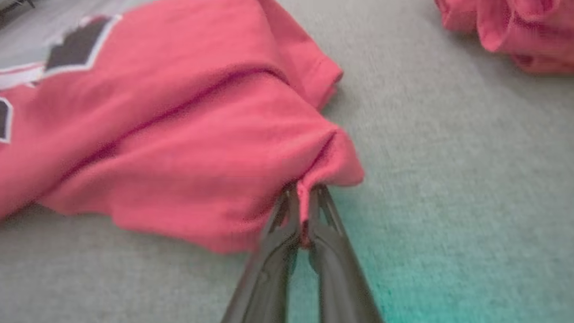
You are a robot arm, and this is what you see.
(1) What's the camera's distance to the red cloth located at (555,7)? Reply in plain English.
Solution: Estimated at 11.3 centimetres.
(2) From the camera, how far is point (474,9)? Reply in plain English.
Solution: The depth is 15.7 centimetres.
(3) Check whether the distance from the camera to point (218,102) is below 5 centimetres. Yes or no?
Solution: No
(4) Compute the depth of the garment located at (173,127) in camera coordinates. Reply in plain English.
Solution: The depth is 11.6 centimetres.
(5) Please determine how far apart point (542,115) and the garment located at (173,127) are. Reply in plain English.
Solution: It's about 16.9 centimetres.
(6) Is point (408,183) less than 30 centimetres out from the lens? Yes or no?
Solution: Yes
(7) Need depth of point (542,115) from the camera. Reply in plain English.
Solution: 12.8 centimetres or so.
